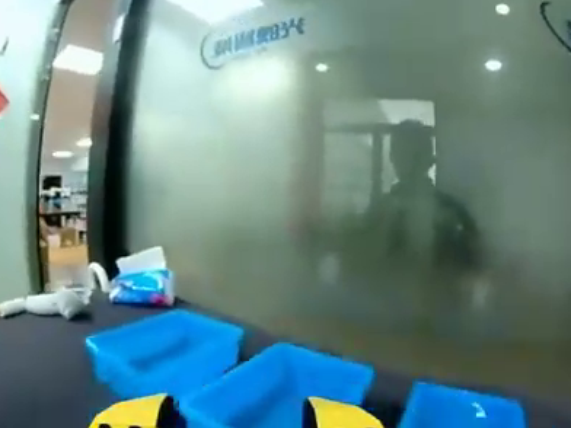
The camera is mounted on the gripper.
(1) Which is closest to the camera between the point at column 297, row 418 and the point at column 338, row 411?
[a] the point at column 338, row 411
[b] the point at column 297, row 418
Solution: [a]
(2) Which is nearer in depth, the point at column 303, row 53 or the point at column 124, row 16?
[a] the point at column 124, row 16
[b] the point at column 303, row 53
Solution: [b]
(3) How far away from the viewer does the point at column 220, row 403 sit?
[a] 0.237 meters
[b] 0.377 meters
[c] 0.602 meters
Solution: [a]
